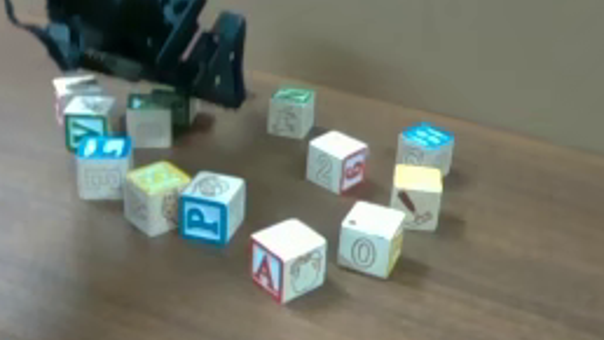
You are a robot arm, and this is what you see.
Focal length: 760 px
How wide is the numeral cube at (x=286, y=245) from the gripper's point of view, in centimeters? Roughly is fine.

4 cm

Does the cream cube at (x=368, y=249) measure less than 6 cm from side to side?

Yes

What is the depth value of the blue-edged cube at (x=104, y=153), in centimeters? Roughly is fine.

47 cm

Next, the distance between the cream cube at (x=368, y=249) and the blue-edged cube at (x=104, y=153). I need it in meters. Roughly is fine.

0.18 m

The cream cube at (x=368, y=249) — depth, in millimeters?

426 mm

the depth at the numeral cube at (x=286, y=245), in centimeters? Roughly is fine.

40 cm

